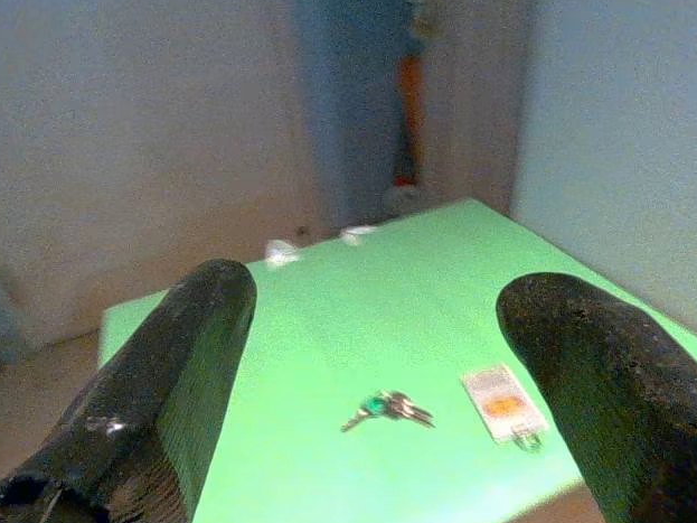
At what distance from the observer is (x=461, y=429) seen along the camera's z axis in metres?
0.39

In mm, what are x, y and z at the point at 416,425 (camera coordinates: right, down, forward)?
(60, 145, 402)

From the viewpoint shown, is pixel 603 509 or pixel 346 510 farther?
pixel 346 510

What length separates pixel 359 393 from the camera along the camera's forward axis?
43.9cm

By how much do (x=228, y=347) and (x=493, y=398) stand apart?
1.245 ft

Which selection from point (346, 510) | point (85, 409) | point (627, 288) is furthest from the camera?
point (627, 288)

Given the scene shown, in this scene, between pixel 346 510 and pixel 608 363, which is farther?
pixel 346 510

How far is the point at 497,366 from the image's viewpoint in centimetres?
44.0

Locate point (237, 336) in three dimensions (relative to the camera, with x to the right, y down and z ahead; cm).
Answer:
(-2.2, 1.5, 8.9)

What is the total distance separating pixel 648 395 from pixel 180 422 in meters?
0.06

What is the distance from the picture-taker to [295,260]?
26.08 inches

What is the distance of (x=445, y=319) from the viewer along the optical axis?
50.8 cm

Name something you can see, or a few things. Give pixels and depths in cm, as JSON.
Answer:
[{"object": "small white tag", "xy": [504, 403], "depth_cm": 40.5}]

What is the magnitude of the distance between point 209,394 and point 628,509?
0.07m

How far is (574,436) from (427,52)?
0.88 m

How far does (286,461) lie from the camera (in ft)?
1.28

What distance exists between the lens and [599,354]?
7.1 cm

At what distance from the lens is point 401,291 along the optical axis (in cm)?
56.6
